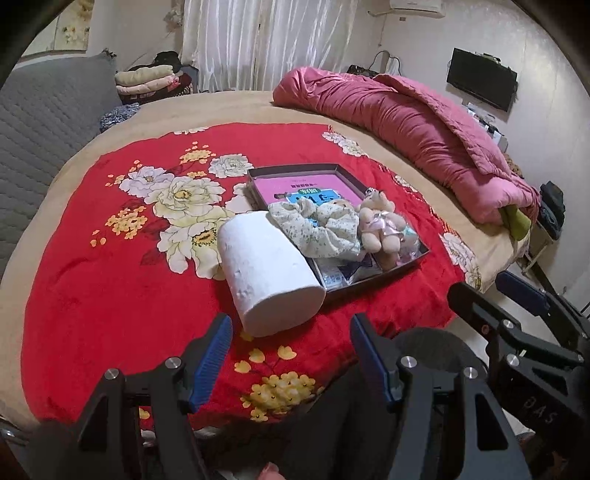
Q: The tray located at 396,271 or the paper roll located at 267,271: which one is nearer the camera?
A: The paper roll is closer to the camera.
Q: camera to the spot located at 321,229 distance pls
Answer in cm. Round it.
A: The depth is 25 centimeters.
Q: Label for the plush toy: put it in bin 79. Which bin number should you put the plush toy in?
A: Bin 79
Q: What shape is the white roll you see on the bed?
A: It is a cylinder.
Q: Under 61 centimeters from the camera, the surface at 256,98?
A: No.
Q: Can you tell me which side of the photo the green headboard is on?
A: The headboard is grey, and it's on the left.
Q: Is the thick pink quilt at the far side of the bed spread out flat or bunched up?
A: Bunched up
